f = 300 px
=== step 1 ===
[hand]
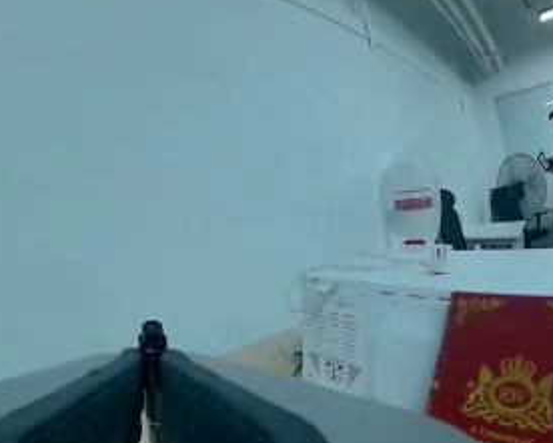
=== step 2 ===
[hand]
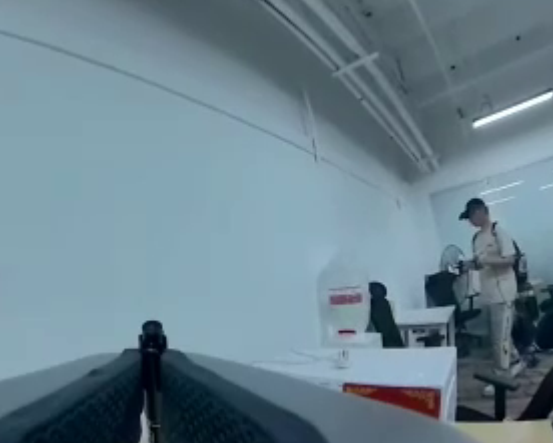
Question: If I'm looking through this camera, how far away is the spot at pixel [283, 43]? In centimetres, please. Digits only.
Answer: 257.6

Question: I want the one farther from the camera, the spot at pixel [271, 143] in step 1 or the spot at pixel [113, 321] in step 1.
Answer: spot at pixel [271, 143] in step 1

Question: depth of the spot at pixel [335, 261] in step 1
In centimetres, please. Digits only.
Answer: 146.0

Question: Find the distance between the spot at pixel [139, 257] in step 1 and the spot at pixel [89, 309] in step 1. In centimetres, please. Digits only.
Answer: 20.2

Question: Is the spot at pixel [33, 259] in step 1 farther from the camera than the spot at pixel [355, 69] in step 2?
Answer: Nope.

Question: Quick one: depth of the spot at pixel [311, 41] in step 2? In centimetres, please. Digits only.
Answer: 199.6

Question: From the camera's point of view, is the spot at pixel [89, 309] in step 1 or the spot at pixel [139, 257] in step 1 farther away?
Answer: spot at pixel [139, 257] in step 1

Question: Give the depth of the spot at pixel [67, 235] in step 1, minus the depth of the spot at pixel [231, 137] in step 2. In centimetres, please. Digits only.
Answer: -96.5

